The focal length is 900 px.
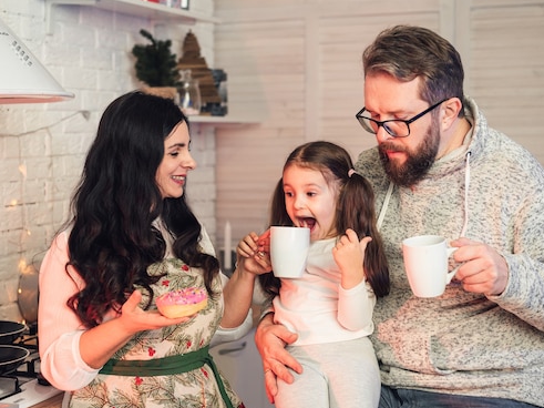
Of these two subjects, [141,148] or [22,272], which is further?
[22,272]

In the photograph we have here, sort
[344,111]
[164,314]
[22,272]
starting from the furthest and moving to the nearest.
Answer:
[344,111] → [22,272] → [164,314]

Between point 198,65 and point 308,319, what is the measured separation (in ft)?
5.85

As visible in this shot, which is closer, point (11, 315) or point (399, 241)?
point (399, 241)

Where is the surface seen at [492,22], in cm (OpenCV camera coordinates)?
(88, -72, 358)

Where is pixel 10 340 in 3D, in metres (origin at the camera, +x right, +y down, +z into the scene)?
(-0.68, 0.35, 2.30)

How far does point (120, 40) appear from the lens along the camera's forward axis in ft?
10.8

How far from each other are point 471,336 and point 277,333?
45 centimetres

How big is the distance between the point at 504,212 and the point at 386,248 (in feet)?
1.02

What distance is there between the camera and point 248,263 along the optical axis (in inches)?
87.6

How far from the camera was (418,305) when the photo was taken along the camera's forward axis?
7.04 feet

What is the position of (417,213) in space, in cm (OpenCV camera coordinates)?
(35, 2, 218)

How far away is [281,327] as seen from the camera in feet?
6.97

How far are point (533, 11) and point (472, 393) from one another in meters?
1.97

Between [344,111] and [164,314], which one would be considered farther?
[344,111]

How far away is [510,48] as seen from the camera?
3568 millimetres

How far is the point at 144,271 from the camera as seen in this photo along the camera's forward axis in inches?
81.7

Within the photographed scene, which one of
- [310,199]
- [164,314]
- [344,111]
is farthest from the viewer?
[344,111]

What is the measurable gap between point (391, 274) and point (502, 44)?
171cm

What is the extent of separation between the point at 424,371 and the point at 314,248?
394mm

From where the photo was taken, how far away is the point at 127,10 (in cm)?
315

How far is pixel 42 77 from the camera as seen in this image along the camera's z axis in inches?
86.1

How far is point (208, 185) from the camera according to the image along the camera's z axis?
400 cm
